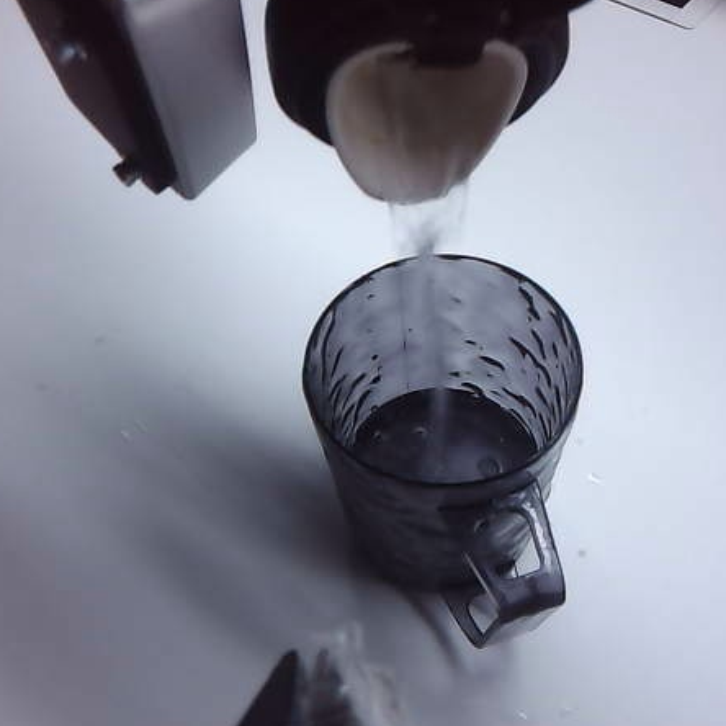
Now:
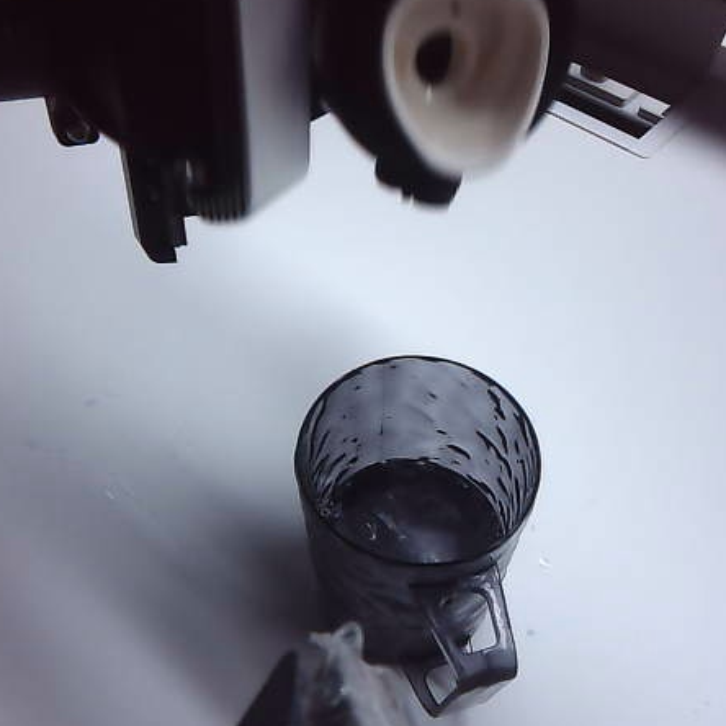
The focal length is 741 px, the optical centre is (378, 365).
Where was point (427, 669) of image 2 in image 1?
[469, 597]
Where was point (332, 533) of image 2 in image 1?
[351, 459]
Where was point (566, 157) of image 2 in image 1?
[598, 36]
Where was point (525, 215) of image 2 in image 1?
[555, 103]
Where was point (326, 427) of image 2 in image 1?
[339, 343]
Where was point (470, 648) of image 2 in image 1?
[515, 572]
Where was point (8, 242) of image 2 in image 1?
[3, 181]
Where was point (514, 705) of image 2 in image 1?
[567, 629]
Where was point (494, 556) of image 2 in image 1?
[533, 472]
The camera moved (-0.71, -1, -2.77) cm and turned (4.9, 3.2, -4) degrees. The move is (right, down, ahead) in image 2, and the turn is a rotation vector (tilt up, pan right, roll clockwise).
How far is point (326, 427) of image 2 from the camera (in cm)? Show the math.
Match in image 1: (339, 343)
Lens distortion: small
Without the rotation = (339, 343) rotated by (-4.9, -3.2, 4) degrees = (297, 402)
Parallax in x = 297 − 326 = -29 px
Pixels from centre = 297 − 378 = -81 px
Depth = (focal length × move right − pixels from centre × move ahead) / parallax = (741 × (-0.71) − (-81) × (-2.77)) / (-29) = (-526.11 − 224.37) / (-29) = -750.48 / (-29) = 25.9 cm
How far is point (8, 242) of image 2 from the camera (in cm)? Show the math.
Match in image 1: (3, 181)
Lens distortion: small
Without the rotation = (3, 181) rotated by (-4.9, -3.2, 4) degrees = (-31, 215)
Parallax in x = -31 − 8 = -39 px
Pixels from centre = -31 − 378 = -409 px
Depth = (focal length × move right − pixels from centre × move ahead) / parallax = (741 × (-0.71) − (-409) × (-2.77)) / (-39) = (-526.11 − 1132.93) / (-39) = -1659.04 / (-39) = 42.5 cm
